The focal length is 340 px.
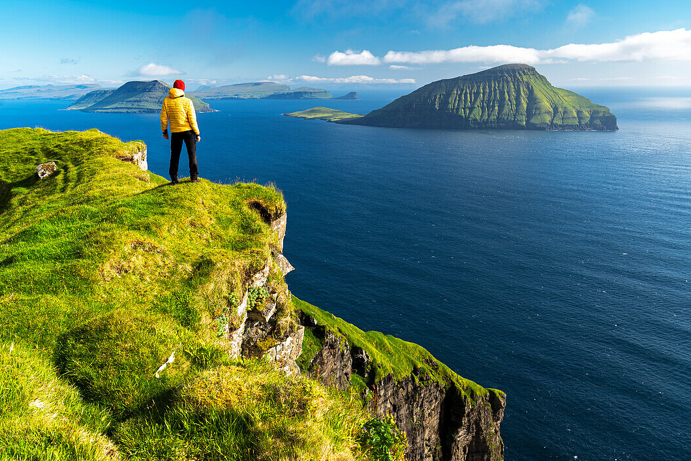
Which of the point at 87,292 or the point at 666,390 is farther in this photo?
the point at 666,390

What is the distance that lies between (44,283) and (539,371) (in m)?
71.5

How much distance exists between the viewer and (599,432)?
173ft

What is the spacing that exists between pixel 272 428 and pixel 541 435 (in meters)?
62.3

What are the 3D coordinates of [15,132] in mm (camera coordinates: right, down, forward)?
(-35899, -10642, 36642)

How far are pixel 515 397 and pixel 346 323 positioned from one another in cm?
3150

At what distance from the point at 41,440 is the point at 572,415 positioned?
69.6 meters

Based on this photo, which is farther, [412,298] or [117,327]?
[412,298]

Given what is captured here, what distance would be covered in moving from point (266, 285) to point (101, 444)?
9648 mm

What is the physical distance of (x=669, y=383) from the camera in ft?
192

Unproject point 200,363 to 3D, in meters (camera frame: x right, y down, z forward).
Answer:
(-4.20, 3.86, 9.83)

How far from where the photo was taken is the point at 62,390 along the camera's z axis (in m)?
7.73

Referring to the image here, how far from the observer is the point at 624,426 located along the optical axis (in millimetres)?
53756

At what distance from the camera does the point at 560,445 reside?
169ft

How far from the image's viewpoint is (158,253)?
14.1 meters

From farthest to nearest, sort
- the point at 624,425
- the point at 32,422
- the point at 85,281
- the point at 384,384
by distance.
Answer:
the point at 624,425
the point at 384,384
the point at 85,281
the point at 32,422

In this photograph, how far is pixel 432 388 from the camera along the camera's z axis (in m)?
48.0

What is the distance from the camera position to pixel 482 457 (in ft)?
160

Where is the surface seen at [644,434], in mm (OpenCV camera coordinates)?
(45988, 31467, 52644)

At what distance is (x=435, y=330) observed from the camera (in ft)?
226

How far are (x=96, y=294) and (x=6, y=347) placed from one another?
3.19 metres

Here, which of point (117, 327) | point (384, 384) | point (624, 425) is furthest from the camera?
point (624, 425)
